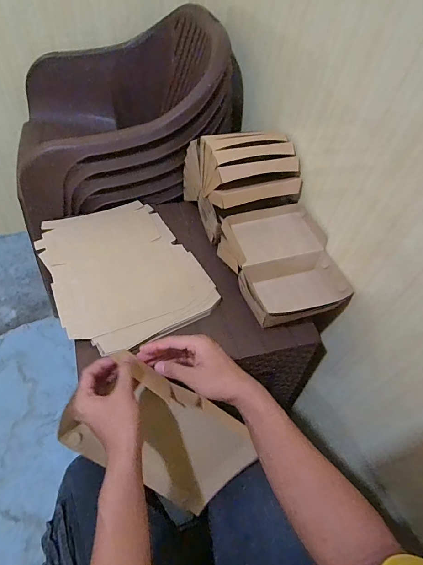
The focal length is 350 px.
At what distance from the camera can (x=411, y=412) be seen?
1.931ft

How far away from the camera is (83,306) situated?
0.64 metres

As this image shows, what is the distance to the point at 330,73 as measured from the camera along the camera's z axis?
0.63 meters

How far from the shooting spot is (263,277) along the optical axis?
713 mm

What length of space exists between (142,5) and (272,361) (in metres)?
1.17

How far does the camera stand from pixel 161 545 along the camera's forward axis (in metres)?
0.57

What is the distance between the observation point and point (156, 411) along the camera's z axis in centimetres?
62.0

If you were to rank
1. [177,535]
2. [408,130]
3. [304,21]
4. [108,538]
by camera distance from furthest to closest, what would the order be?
[304,21]
[177,535]
[408,130]
[108,538]

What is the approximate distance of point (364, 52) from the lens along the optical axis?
0.56 m

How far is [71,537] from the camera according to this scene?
0.52 metres

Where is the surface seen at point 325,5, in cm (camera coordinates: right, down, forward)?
(19.1, -47.2, 61.5)

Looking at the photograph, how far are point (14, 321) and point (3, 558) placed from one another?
752 millimetres

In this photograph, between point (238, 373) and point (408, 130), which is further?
point (408, 130)

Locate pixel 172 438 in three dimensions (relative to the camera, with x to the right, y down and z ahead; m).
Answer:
(-0.072, 0.281, 0.616)

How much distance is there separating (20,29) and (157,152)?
685 millimetres

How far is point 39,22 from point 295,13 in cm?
83.2

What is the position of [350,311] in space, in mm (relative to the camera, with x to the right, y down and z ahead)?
(263, 57, 685)

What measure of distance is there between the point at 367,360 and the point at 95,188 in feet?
2.31

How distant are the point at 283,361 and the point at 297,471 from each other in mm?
280

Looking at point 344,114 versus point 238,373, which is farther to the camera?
point 344,114

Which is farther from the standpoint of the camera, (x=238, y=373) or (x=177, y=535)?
(x=177, y=535)

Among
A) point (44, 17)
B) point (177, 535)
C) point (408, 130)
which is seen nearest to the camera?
point (408, 130)

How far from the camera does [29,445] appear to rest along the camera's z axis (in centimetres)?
101.1
